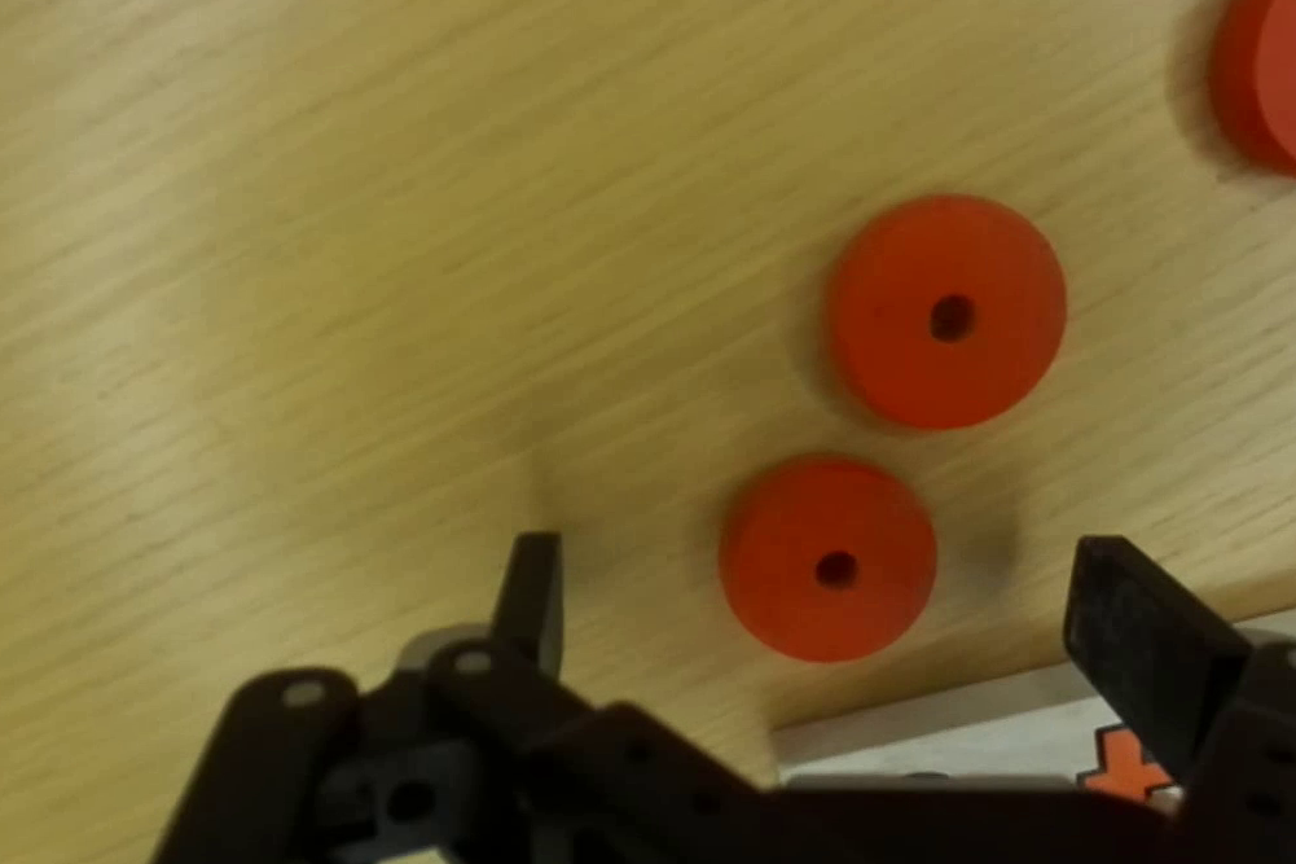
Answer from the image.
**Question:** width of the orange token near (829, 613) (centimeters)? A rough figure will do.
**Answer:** 4 cm.

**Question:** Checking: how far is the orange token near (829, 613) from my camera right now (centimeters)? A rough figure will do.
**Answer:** 16 cm.

